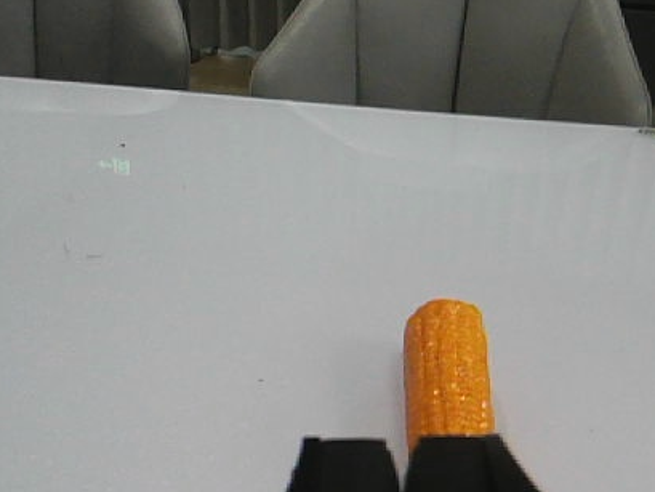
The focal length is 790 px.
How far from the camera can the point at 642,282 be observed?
526mm

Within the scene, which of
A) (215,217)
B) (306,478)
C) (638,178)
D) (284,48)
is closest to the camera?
(306,478)

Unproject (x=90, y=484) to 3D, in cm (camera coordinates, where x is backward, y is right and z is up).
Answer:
(-35.4, -10.4, -10.5)

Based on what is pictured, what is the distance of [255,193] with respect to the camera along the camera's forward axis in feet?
2.12

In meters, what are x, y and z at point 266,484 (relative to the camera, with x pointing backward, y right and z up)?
(-0.353, -0.027, -0.107)

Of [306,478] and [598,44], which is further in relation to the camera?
[598,44]

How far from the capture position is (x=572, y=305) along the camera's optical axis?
1.634 feet

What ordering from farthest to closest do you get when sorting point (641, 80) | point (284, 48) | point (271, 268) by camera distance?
point (284, 48) → point (641, 80) → point (271, 268)

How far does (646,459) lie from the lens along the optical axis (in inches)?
14.56

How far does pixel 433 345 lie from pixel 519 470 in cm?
27.5

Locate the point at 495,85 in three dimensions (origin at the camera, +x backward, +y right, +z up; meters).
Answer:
(-1.014, 0.217, 0.206)

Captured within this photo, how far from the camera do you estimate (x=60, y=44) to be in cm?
121.3

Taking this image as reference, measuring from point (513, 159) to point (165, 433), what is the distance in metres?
0.47

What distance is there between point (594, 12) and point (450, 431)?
2.503 feet

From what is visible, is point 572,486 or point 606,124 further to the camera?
point 606,124

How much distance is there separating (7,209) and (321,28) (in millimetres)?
520

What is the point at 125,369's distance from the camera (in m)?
0.43

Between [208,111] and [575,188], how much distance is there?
0.38 meters

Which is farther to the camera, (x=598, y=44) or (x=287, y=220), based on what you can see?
(x=598, y=44)

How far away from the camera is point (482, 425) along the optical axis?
13.21 inches

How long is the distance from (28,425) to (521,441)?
23.8 centimetres

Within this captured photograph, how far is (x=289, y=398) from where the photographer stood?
0.41m

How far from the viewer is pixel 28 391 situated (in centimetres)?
41.1
